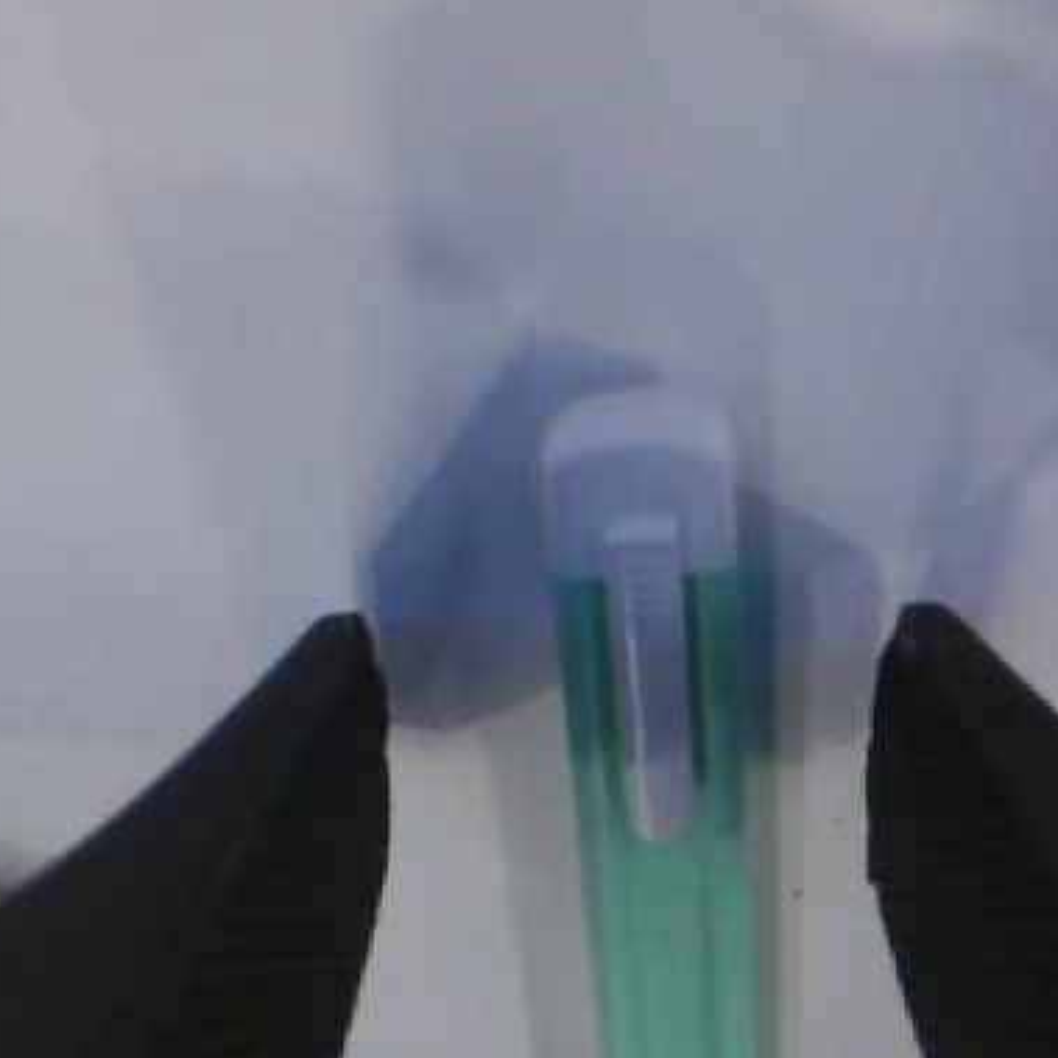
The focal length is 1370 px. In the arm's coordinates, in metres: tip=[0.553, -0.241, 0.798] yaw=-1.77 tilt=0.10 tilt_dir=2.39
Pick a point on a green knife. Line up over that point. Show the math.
Green knife: pixel (654, 863)
Spot straight below the gripper: (617, 651)
Offset right in the picture ≈ 0.003 m
Offset up in the picture ≈ -0.015 m
Picture right, in the arm's axes = (cos(yaw), sin(yaw)) = (cos(-1.77), sin(-1.77)) = (-0.198, -0.980)
Picture up, in the arm's axes = (-sin(yaw), cos(yaw)) = (0.980, -0.198)
Move = offset right × picture right + offset up × picture up = 0.003 × (-0.198, -0.980) + (-0.015) × (0.980, -0.198) = (-0.015, 0.000) m
Goal = tip + move = (0.553, -0.241) + (-0.015, 0.000) = (0.538, -0.241) m
Length of the move = √((-0.015)² + 0.000²) = 0.015 m
Lined up already (within 0.02 m)? 0.015 < 0.02, so yes
